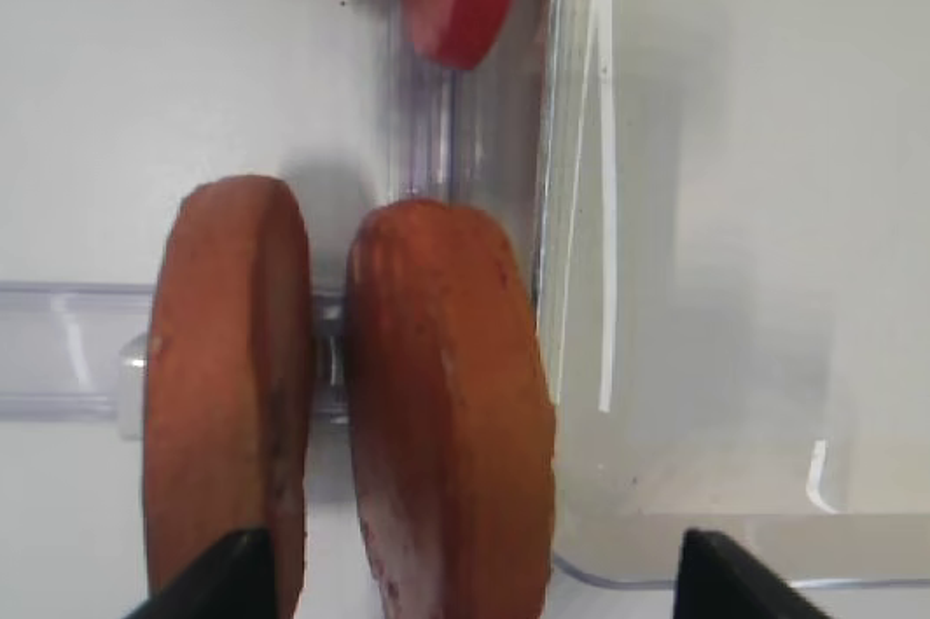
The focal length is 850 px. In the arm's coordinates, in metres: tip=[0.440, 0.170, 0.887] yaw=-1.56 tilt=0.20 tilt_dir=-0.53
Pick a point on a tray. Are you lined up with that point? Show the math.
Tray: at (785, 336)
Spot straight below the gripper: (470, 532)
Offset right in the picture ≈ 0.097 m
Offset up in the picture ≈ 0.012 m
Picture right, in the arm's axes = (cos(yaw), sin(yaw)) = (cos(-1.56), sin(-1.56)) = (0.011, -1.000)
Picture up, in the arm's axes = (-sin(yaw), cos(yaw)) = (1.000, 0.011)
Move = offset right × picture right + offset up × picture up = 0.097 × (0.011, -1.000) + 0.012 × (1.000, 0.011) = (0.013, -0.097) m
Goal = tip + move = (0.440, 0.170) + (0.013, -0.097) = (0.453, 0.073) m
Distance to move = √(0.013² + (-0.097)²) = 0.098 m
Lined up (within 0.02 m)? 0.098 ≥ 0.02, so no
